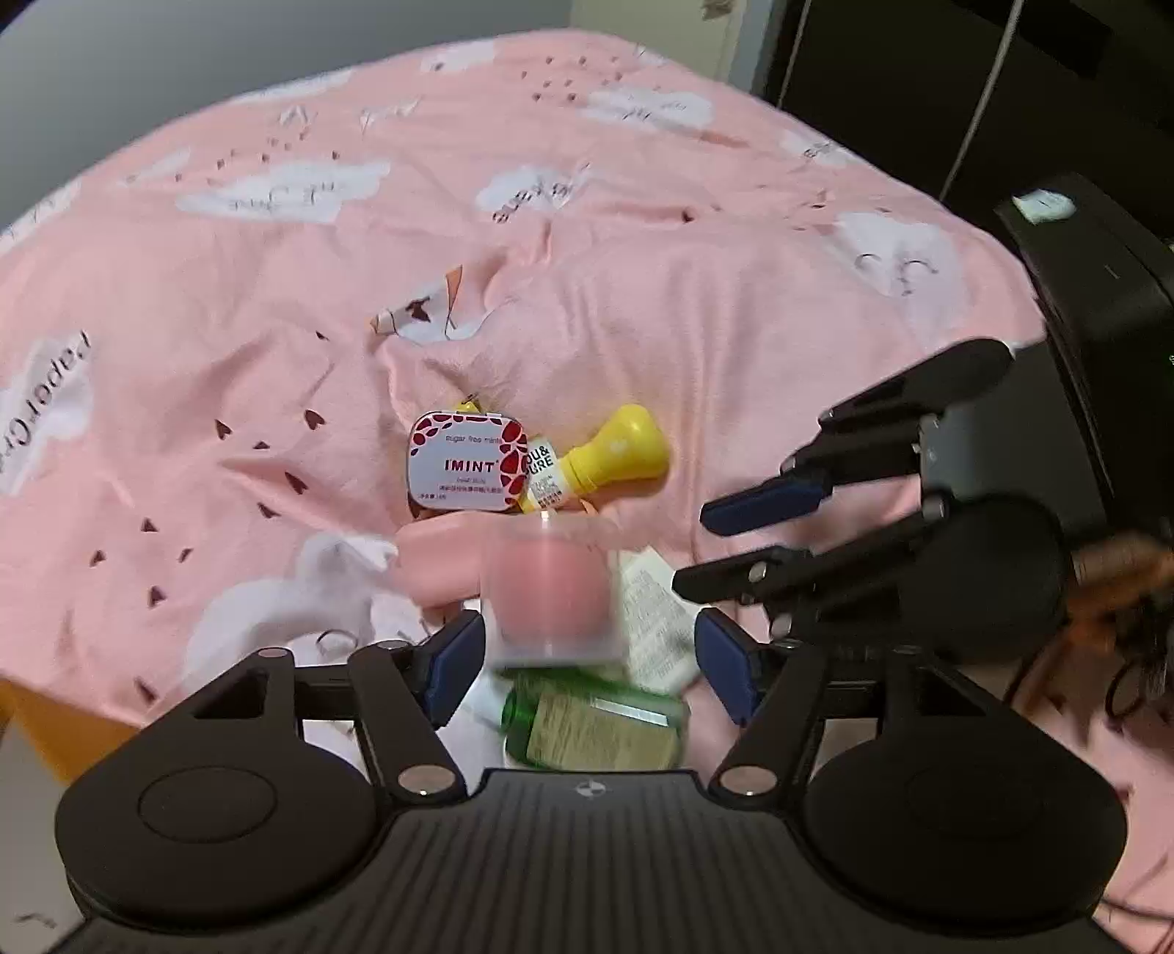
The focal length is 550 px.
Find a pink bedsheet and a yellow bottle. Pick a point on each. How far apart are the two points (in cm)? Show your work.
Pink bedsheet: pixel (572, 227), depth ~ 44.1 cm
Yellow bottle: pixel (629, 448), depth ~ 26.4 cm
Offset across the image ~ 21.1 cm
Depth offset = 44.1 - 26.4 = 17.7 cm
Straight-line distance = sqrt(offset across the image**2 + depth offset**2) = sqrt(21.1**2 + 17.7**2) = 27.5 cm
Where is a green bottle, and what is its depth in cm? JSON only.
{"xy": [569, 720], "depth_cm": 21.4}
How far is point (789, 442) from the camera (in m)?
0.26
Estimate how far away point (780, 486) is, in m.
0.20
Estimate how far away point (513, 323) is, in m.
0.29
